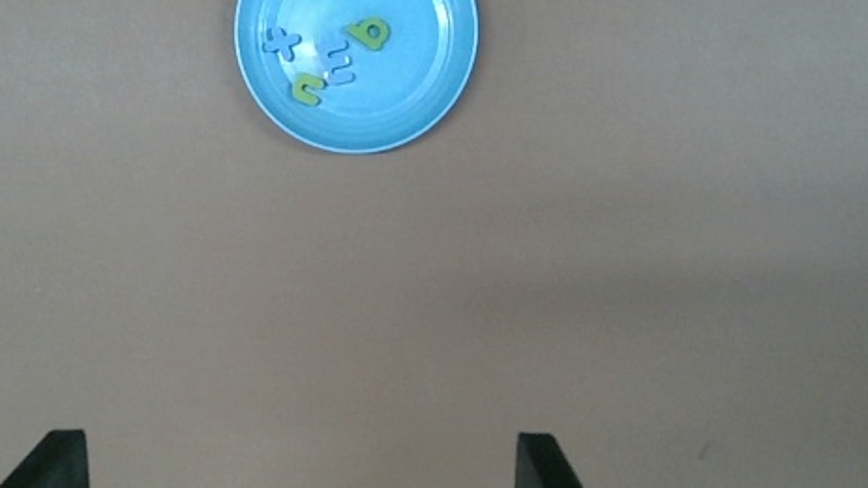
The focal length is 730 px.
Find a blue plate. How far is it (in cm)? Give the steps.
Position in the image: (355, 30)
Endpoints: (235, 30), (477, 30)
Size in the image = 477 - 235 = 242 px
Real size ~ 19.9 cm
Distance = focal length * real size / size in the image = 730 * 19.9 / 242 = 60.0 cm
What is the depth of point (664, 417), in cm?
65.2
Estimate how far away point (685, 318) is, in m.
0.64
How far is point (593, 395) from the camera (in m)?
0.65
